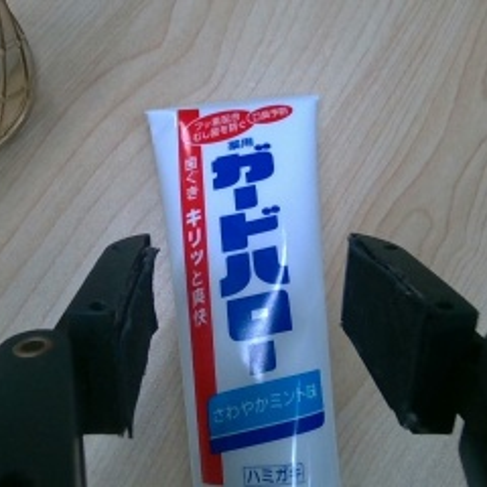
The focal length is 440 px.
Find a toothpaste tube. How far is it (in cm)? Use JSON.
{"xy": [234, 147], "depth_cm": 14.4}
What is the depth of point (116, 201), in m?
0.161
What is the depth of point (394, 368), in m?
0.079
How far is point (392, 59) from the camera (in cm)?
16.9
